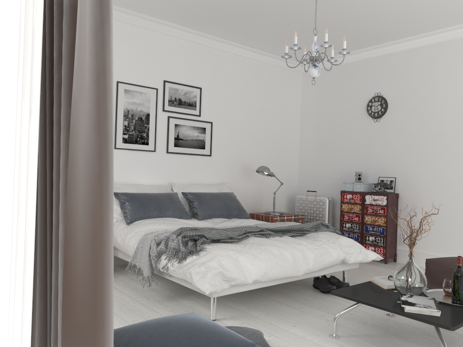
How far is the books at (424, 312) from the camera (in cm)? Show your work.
Endpoints: (404, 308), (440, 313)
Physical span ~ 23.1 cm
Span in pixels = sqrt((440 - 404)**2 + (313 - 308)**2) = 36 px
Focal length ~ 400 px
Depth = focal length * physical span / span in pixels = 400 * 23.1 / 36 = 256.7 cm
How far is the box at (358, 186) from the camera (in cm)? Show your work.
Endpoints: (343, 186), (372, 187)
Physical span ~ 42.7 cm
Span in pixels = sqrt((372 - 343)**2 + (187 - 186)**2) = 29 px
Depth = focal length * physical span / span in pixels = 400 * 42.7 / 29 = 589.0 cm
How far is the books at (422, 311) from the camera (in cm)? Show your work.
Endpoints: (404, 309), (440, 313)
Physical span ~ 23.0 cm
Span in pixels = sqrt((440 - 404)**2 + (313 - 309)**2) = 36 px
Depth = focal length * physical span / span in pixels = 400 * 23.0 / 36 = 255.6 cm
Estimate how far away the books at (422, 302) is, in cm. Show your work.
Endpoints: (400, 300), (437, 305)
Physical span ~ 23.3 cm
Span in pixels = sqrt((437 - 400)**2 + (305 - 300)**2) = 37 px
Depth = focal length * physical span / span in pixels = 400 * 23.3 / 37 = 251.9 cm
